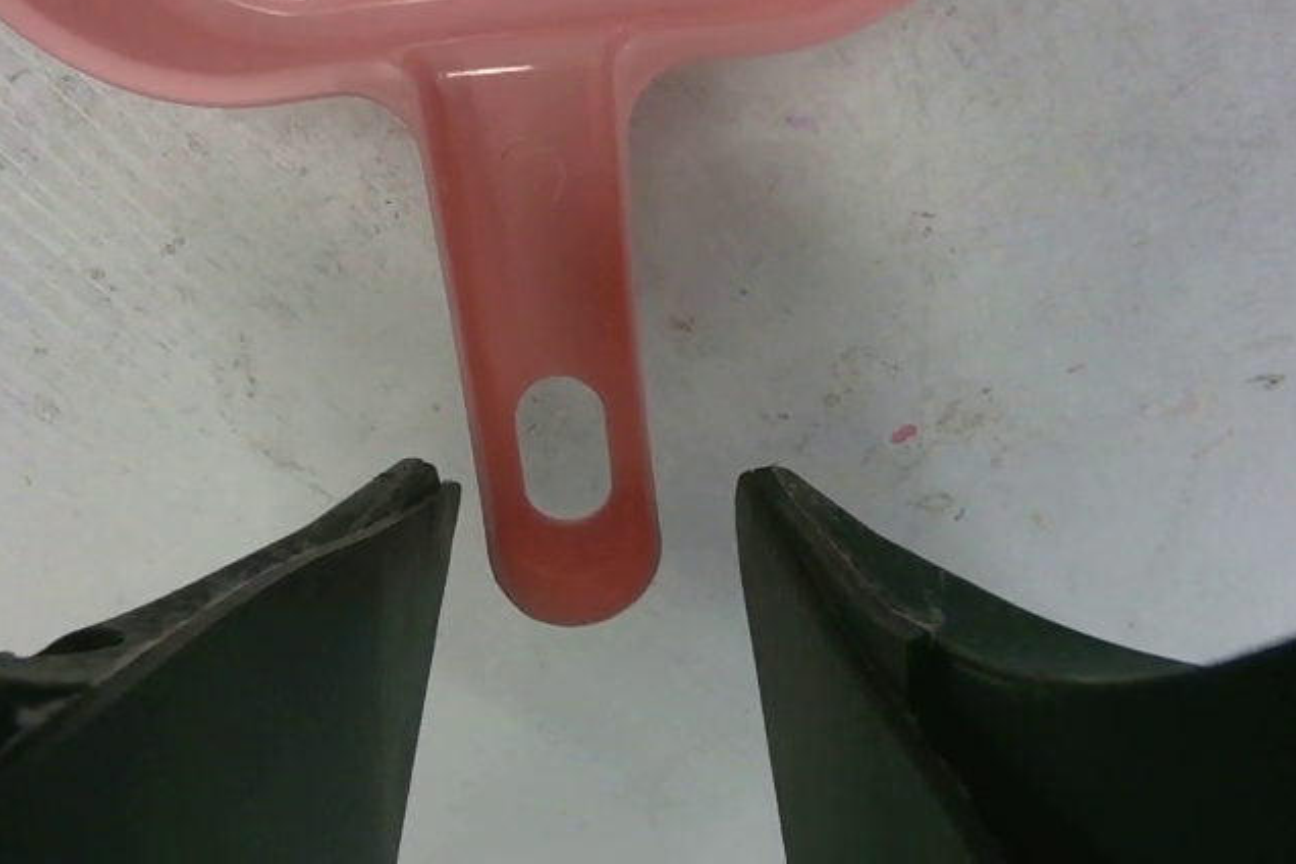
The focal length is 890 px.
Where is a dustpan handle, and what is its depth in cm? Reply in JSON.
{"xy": [522, 129], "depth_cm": 11.2}
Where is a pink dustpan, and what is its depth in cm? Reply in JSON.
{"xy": [492, 7], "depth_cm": 13.2}
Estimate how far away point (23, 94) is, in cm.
13.9
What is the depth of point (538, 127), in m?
0.112
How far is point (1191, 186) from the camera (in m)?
0.156
